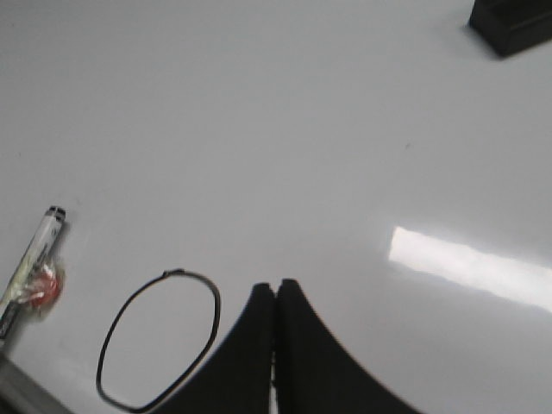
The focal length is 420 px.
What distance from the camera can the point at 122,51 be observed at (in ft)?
1.50

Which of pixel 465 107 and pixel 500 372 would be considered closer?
pixel 500 372

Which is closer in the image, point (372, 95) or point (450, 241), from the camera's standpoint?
point (450, 241)

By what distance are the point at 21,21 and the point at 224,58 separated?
12.11 inches

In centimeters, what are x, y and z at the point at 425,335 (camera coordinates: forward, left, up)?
(26.0, -8.9, -8.4)

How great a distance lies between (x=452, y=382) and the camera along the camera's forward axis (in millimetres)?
246

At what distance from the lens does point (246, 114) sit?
37.3cm

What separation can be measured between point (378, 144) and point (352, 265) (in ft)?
0.32

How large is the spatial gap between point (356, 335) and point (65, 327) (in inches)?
8.53

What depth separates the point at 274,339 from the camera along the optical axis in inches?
3.55

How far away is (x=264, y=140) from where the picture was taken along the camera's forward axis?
1.165ft

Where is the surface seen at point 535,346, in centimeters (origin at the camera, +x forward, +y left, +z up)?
(24.3, -14.6, -8.5)

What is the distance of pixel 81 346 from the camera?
31.2 cm

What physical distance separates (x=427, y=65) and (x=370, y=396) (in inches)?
13.28

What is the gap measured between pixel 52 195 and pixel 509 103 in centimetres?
38.9

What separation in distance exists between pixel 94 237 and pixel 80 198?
45 millimetres

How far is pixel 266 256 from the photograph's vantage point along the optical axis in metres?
0.31

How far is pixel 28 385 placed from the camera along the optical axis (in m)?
0.30

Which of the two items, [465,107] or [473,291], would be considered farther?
[465,107]

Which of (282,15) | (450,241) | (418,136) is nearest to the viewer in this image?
(450,241)

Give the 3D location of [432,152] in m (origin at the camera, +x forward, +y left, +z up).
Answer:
(0.312, -0.113, 0.034)

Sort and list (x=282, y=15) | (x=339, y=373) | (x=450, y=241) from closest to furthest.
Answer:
(x=339, y=373)
(x=450, y=241)
(x=282, y=15)

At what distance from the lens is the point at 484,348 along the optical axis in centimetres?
24.9
